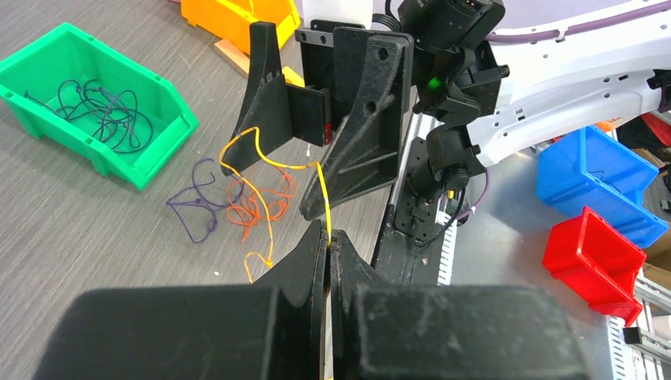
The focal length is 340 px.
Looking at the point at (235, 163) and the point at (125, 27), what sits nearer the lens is the point at (235, 163).
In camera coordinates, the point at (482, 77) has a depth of 32.1 cm.
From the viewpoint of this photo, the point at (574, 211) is 69.0 cm away.
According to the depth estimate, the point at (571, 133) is 68.7 cm from the camera.
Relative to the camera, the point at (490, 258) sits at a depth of 59.2 cm.
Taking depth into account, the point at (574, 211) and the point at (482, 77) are 52.7 cm apart.
